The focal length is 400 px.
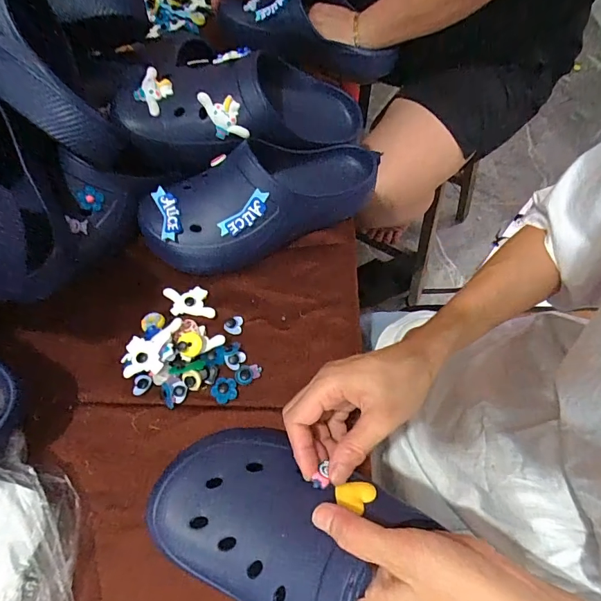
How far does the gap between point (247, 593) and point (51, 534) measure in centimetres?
17.1

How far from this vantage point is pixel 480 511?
1.233 ft

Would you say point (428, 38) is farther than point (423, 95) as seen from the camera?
No

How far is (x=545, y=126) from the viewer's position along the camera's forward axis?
1601mm

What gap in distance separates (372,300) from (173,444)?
919 mm

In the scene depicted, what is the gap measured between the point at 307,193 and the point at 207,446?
0.28 meters

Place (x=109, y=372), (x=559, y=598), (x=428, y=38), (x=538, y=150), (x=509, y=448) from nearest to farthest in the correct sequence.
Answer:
1. (x=559, y=598)
2. (x=509, y=448)
3. (x=109, y=372)
4. (x=428, y=38)
5. (x=538, y=150)

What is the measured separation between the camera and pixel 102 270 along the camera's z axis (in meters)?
0.46

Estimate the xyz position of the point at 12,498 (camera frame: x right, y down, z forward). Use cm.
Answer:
(-22.8, 15.7, 31.9)

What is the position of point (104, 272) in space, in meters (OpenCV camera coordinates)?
(-0.224, -0.032, 0.459)

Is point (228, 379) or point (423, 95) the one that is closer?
point (228, 379)

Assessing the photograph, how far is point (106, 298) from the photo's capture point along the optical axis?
1.510ft

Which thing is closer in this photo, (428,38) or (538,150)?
(428,38)

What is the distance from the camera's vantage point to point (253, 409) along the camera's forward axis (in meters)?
0.39

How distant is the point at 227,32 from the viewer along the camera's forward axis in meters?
0.69

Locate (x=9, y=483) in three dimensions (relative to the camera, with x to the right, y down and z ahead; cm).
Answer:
(-23.2, 14.6, 32.0)

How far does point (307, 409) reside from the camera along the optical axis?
0.29 m

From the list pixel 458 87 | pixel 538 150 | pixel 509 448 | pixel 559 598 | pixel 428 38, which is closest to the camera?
pixel 559 598

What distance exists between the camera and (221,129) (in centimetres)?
44.0

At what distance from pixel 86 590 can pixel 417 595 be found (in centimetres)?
26.5

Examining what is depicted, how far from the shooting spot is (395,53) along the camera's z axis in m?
0.62

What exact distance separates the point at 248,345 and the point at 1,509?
0.780ft

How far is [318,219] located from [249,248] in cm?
8.8
